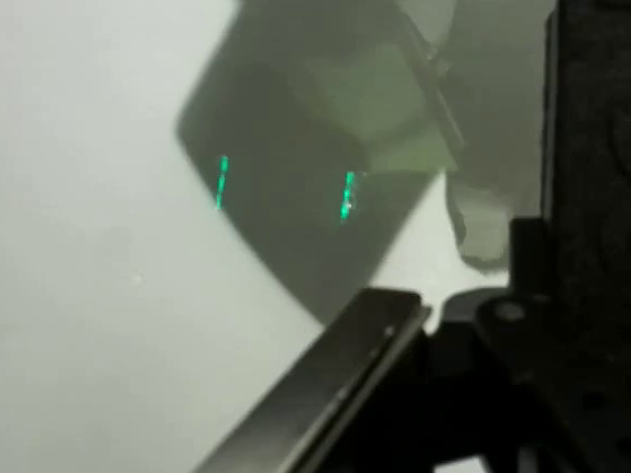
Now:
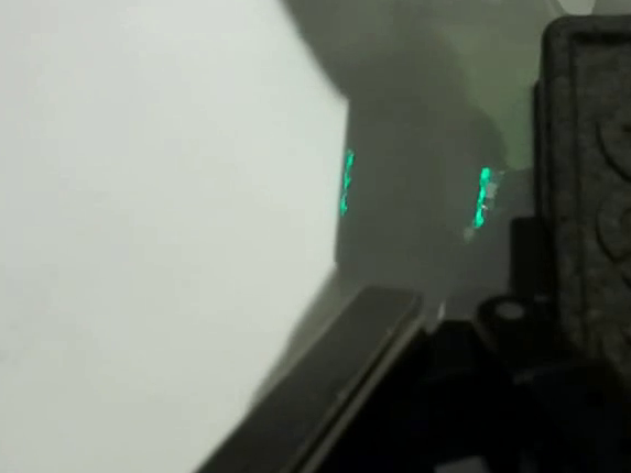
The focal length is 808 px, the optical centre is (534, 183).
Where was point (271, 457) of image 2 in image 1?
on the gripper
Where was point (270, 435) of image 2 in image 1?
on the gripper
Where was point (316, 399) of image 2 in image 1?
on the gripper
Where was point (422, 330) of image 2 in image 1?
on the gripper
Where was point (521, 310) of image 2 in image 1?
on the gripper
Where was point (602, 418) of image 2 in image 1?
on the gripper
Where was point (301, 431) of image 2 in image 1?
on the gripper
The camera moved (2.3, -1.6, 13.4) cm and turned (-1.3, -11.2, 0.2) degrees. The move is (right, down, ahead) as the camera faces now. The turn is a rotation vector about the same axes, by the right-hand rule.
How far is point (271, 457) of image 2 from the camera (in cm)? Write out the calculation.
Same point in image 1: it moves with the camera, so can't triangulate
Depth ~ 9.1 cm
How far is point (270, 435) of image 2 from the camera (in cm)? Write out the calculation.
Same point in image 1: it moves with the camera, so can't triangulate
Depth ~ 9.4 cm
